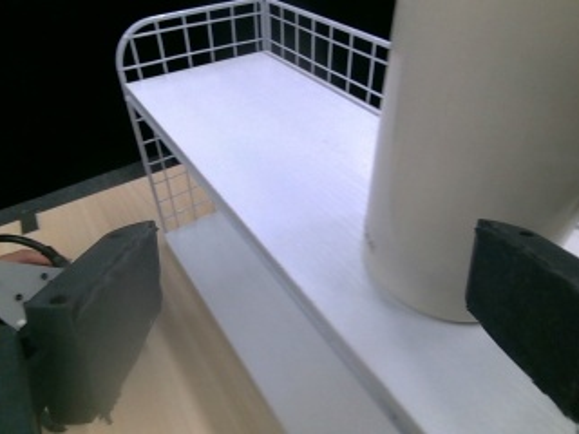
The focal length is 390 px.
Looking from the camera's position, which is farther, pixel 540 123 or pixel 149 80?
pixel 149 80

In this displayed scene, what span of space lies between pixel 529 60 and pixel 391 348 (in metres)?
0.121

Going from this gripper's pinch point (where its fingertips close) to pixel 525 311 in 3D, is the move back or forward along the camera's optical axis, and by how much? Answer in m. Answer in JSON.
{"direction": "back", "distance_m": 0.033}

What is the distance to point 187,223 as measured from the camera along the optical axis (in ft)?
1.708

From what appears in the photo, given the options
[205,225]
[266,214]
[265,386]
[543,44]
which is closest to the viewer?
[543,44]

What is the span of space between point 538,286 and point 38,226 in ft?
1.936

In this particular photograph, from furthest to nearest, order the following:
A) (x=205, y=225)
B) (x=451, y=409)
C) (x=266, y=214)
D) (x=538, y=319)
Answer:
(x=205, y=225), (x=266, y=214), (x=451, y=409), (x=538, y=319)

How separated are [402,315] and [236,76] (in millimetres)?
280

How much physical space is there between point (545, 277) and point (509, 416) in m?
0.110

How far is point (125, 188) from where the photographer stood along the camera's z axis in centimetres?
58.3

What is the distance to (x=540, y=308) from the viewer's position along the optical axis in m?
0.076

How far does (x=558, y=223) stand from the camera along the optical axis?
0.503 feet

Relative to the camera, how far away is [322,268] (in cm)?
20.3

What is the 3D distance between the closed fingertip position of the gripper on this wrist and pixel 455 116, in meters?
0.070

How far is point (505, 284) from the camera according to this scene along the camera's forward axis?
0.085 metres

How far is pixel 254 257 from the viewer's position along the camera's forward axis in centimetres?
46.1

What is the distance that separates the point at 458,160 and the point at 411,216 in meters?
0.034

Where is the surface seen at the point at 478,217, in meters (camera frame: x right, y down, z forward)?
(0.072, 0.000, 0.151)

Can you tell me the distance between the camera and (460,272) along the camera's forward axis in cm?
16.7

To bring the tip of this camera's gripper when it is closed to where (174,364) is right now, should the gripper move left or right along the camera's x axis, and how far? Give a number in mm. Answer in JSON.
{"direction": "left", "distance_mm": 115}

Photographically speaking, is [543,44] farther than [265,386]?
No

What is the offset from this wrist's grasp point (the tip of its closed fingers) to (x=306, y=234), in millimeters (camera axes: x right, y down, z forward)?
(3, 3, 108)

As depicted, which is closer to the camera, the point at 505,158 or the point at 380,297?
the point at 505,158

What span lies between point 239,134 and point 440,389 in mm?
214

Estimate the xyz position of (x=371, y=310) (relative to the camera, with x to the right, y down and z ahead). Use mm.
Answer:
(39, 44, 186)

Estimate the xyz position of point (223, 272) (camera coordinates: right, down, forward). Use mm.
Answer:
(-75, 62, 443)

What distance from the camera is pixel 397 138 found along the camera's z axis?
0.531 ft
